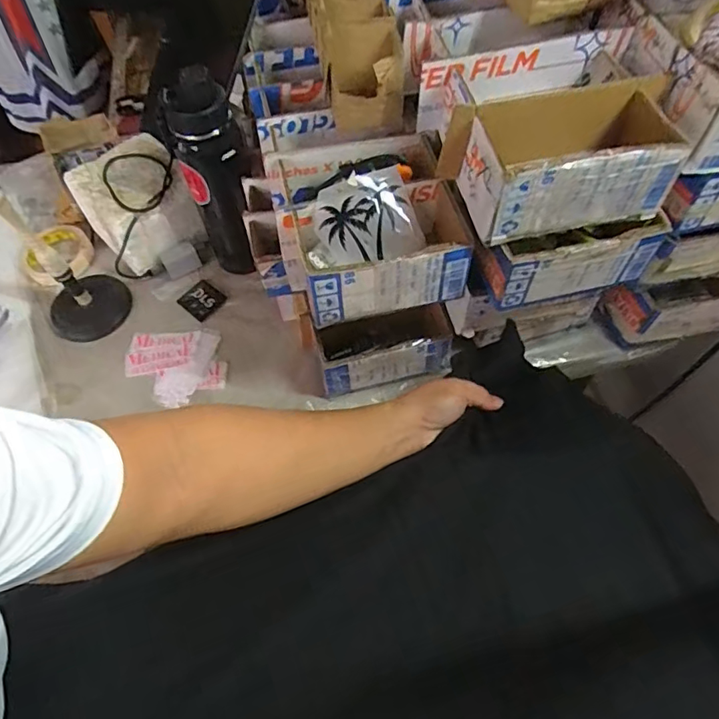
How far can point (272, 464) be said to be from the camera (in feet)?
1.302

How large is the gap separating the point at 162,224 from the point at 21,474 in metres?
0.577

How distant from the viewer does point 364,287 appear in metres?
0.479

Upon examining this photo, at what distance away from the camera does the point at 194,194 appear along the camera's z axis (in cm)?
65.6

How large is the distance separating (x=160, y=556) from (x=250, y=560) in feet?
0.241

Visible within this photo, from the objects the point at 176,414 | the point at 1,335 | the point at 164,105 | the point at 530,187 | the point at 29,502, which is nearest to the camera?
the point at 29,502

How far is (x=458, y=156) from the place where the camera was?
1.559 feet

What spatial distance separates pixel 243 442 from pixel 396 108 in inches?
14.48

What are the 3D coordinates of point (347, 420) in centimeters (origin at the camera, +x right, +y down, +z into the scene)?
(-1.1, 5.2, 45.4)

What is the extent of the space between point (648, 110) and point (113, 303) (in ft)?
2.254

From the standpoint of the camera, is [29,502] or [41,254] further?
[41,254]

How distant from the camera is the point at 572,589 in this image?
1.384 feet

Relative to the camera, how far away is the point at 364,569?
0.453m

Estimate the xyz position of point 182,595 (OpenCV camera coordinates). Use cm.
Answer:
(-14.1, 18.7, 42.2)

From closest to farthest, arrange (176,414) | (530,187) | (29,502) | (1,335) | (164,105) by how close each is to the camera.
1. (29,502)
2. (176,414)
3. (530,187)
4. (164,105)
5. (1,335)

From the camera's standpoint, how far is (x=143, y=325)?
0.743 meters

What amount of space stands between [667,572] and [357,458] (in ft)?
0.838

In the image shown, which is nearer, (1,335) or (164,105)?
(164,105)

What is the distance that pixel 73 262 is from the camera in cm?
80.4

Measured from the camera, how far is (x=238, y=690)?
15.80 inches

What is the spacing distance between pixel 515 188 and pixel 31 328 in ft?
2.205

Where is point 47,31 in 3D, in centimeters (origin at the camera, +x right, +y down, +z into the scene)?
(-76.8, -80.8, 131.2)

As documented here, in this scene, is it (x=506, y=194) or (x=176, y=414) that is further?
(x=506, y=194)
